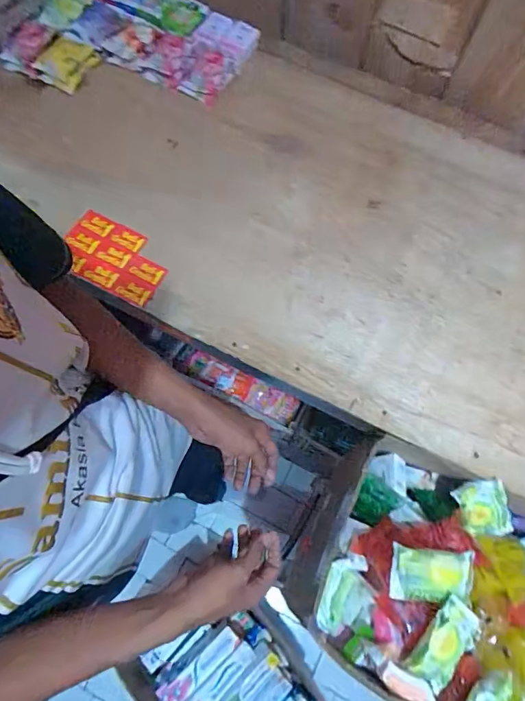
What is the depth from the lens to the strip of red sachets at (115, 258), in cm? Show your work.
Edge pixels: (67, 233), (161, 282)
Actual size across the view ≈ 17.1 cm
Size in pixels = √((161 - 67)² + (282 - 233)²) = 106 px
Focal length ≈ 440 px
Distance = focal length × actual size / size in pixels = 440 × 17.1 / 106 = 71.0 cm
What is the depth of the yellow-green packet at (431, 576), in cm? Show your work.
Edge pixels: (389, 573), (473, 573)
Actual size across the view ≈ 10.5 cm
Size in pixels = 473 - 389 = 84 px
Distance = focal length × actual size / size in pixels = 440 × 10.5 / 84 = 55.0 cm
